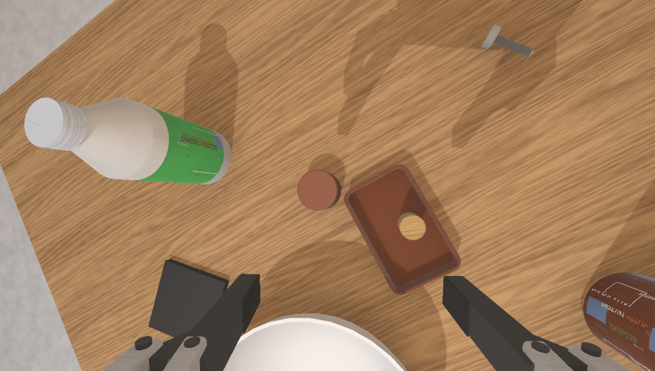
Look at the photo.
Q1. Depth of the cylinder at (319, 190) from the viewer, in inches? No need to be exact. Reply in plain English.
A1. Relative to the camera, the cylinder at (319, 190) sits at a depth of 10 inches.

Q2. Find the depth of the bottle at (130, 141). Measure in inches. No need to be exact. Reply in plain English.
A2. In camera coordinates, the bottle at (130, 141) has a depth of 8 inches.

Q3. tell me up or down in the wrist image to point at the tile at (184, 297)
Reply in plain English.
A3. For the jaws to point directly at the tile at (184, 297), the camera frame direction is down.

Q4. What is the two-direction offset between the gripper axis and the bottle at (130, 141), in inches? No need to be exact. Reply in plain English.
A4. Getting the TCP in line with the bottle at (130, 141) takes 6 inches to the left and 3 inches up.

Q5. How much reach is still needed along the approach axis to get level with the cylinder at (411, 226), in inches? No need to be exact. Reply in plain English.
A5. Moving straight along its axis, the tool tip reaches the level of the cylinder at (411, 226) after 4 inches.

